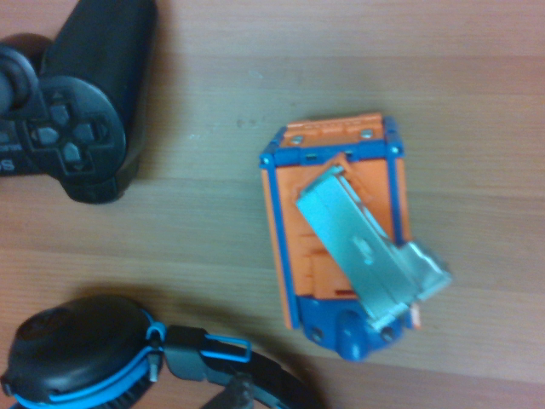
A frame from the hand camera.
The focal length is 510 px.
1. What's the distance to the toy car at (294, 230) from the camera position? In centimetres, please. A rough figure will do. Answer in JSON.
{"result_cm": 19}
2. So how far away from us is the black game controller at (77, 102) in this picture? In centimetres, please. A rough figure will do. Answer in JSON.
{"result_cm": 19}
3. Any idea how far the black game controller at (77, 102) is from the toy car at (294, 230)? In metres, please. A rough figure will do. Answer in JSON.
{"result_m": 0.09}
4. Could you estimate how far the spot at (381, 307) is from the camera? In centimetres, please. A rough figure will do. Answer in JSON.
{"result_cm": 17}
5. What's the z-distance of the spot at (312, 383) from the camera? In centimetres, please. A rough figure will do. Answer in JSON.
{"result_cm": 26}
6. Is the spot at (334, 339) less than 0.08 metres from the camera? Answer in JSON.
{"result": false}
